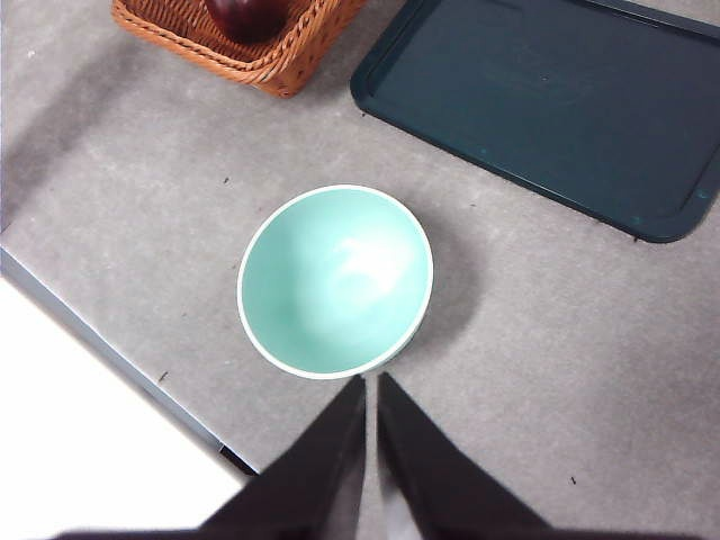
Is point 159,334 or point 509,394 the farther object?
point 159,334

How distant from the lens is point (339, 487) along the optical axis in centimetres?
8.1

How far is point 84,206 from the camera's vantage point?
43.4 centimetres

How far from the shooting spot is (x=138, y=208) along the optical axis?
42.0 cm

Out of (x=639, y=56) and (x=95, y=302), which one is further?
(x=95, y=302)

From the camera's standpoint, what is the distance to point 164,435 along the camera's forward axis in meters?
0.346

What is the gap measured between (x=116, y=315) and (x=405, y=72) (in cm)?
29.3

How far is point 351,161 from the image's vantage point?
1.275 ft

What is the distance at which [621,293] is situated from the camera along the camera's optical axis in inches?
12.20

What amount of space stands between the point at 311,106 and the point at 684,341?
313 millimetres

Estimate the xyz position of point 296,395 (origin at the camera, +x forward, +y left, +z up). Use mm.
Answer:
(336, 48, -84)

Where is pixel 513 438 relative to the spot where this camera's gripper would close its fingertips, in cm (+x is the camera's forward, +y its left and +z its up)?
(17.3, -8.3, -6.9)

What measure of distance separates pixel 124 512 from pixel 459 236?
0.944 feet

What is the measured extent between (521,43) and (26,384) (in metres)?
0.456

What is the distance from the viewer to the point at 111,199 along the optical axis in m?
0.430

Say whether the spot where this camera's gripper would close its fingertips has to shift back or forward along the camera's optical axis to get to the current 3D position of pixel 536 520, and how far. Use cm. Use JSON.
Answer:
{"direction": "back", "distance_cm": 5.5}

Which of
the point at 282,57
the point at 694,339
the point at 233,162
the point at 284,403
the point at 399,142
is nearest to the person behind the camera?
the point at 694,339

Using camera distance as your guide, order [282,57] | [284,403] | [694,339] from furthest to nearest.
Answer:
[282,57]
[284,403]
[694,339]

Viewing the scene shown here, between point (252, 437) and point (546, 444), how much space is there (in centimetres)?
18.2

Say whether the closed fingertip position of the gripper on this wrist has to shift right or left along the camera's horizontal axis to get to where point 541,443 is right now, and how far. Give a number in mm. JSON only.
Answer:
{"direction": "right", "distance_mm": 98}

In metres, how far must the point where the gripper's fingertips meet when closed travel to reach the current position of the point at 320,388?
0.220

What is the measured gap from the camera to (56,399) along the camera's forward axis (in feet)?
1.233

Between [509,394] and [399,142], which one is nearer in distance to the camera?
[509,394]

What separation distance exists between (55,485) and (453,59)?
42.4 centimetres

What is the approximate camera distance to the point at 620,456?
11.06 inches

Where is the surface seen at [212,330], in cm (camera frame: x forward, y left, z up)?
(36.7, 11.3, -4.5)

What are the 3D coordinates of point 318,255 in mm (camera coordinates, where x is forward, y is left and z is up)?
(348, 34, 9)
